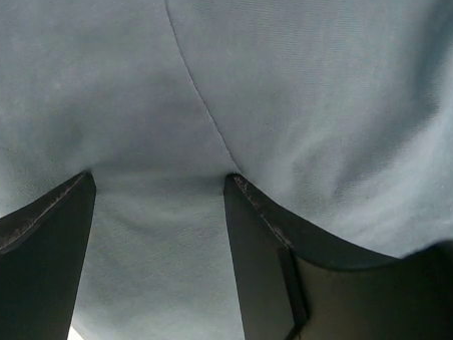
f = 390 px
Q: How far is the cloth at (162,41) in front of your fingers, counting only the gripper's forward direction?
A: 0.027m
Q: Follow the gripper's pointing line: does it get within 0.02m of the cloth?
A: no
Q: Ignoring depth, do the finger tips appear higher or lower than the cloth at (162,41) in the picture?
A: lower
